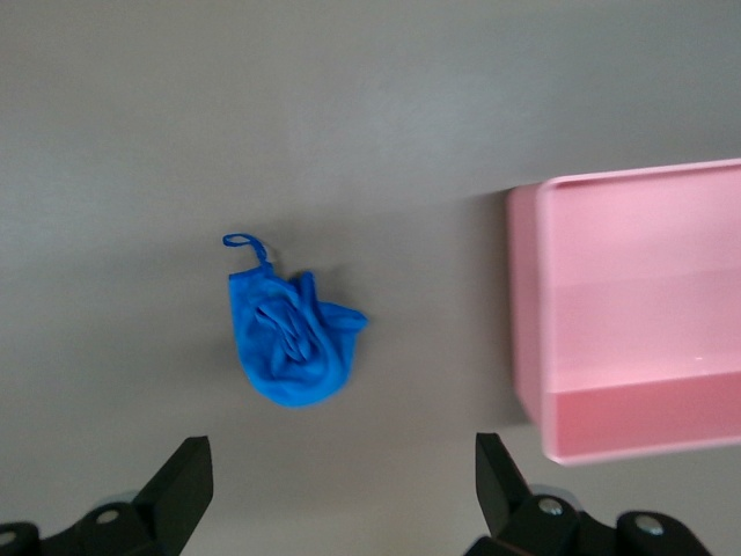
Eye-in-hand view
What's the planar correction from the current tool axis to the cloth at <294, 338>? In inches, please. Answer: The gripper should go 2.3 in to the left and 0.9 in down.
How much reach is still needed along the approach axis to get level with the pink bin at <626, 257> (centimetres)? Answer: Roughly 27.9 cm.
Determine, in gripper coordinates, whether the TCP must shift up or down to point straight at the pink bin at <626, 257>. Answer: You'd move up.
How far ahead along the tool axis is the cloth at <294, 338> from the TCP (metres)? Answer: Estimated 0.247 m.
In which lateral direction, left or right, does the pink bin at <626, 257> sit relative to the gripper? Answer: right
